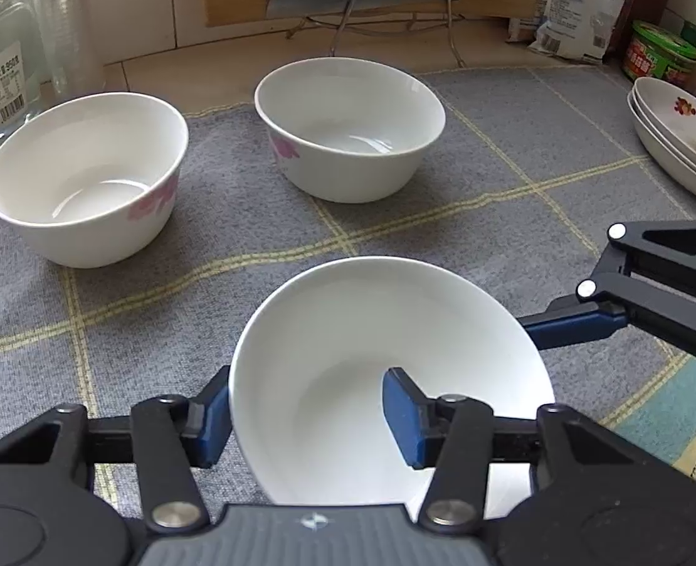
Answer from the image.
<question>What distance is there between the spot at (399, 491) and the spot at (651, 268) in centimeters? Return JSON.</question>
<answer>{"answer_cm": 12.2}</answer>
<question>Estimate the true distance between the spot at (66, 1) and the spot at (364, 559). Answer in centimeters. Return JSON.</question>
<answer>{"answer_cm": 37.4}</answer>
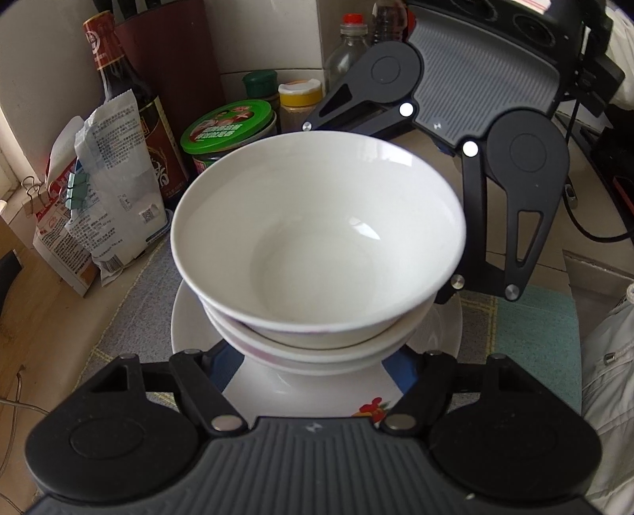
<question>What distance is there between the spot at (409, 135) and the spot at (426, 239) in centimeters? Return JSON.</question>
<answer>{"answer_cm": 32.0}</answer>
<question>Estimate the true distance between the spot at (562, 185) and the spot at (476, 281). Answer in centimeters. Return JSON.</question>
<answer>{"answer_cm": 6.1}</answer>
